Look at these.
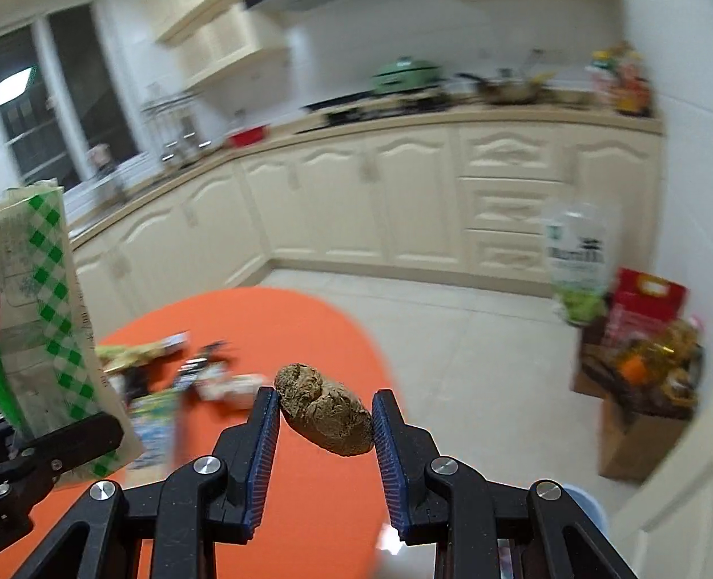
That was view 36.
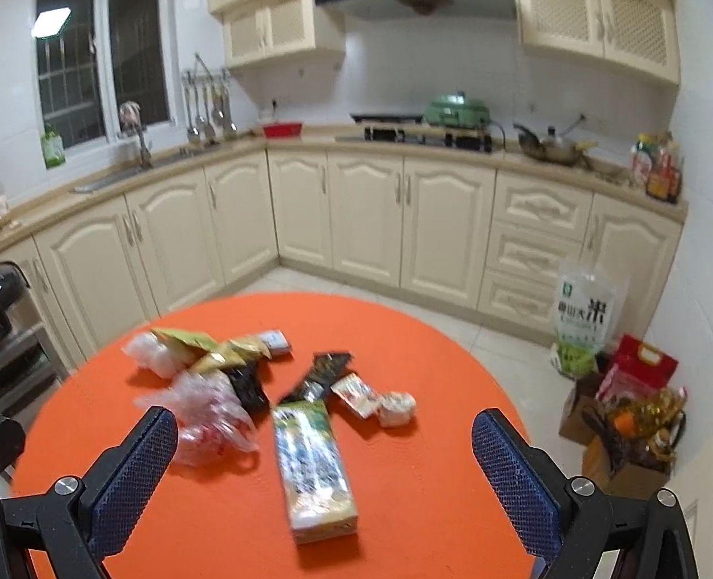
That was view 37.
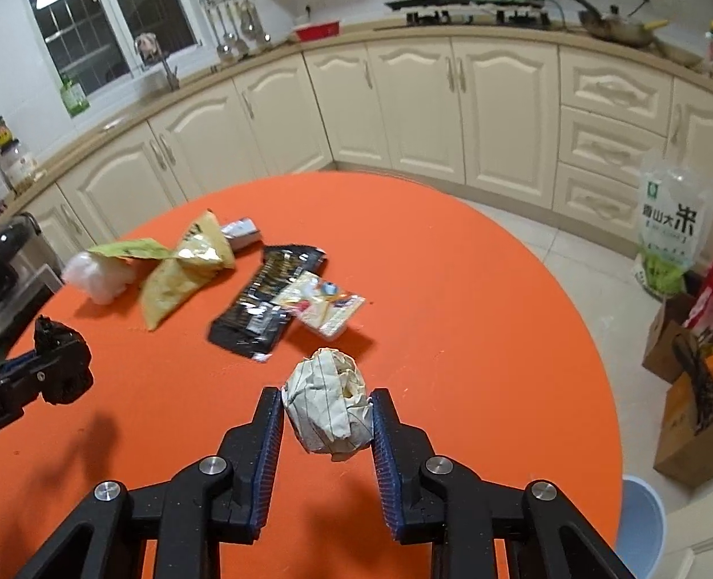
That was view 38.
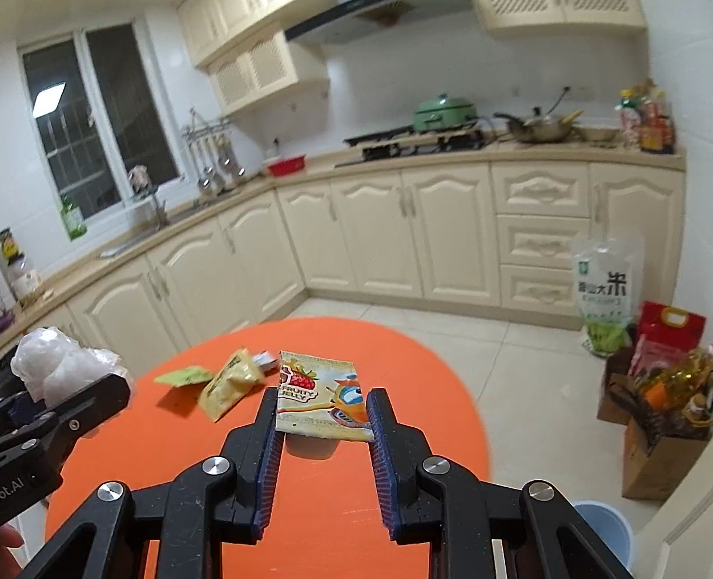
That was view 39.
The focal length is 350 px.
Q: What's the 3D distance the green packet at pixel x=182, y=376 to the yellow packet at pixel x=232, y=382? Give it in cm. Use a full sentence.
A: The 3D distance between the green packet at pixel x=182, y=376 and the yellow packet at pixel x=232, y=382 comes to 9.1cm.
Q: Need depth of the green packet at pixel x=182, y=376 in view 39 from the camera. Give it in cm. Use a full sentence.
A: The z-distance from the camera to the green packet at pixel x=182, y=376 in view 39 is 43.1cm.
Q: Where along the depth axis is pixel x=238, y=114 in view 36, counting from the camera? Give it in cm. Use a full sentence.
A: The z-distance from the camera to pixel x=238, y=114 in view 36 is 208.7cm.
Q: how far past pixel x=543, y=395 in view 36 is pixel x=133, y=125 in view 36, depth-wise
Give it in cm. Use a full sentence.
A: Seen from the camera, pixel x=133, y=125 in view 36 lies further off than pixel x=543, y=395 in view 36 by about 67.5cm.
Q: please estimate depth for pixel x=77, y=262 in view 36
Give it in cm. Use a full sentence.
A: The depth of pixel x=77, y=262 in view 36 is 105.7cm.
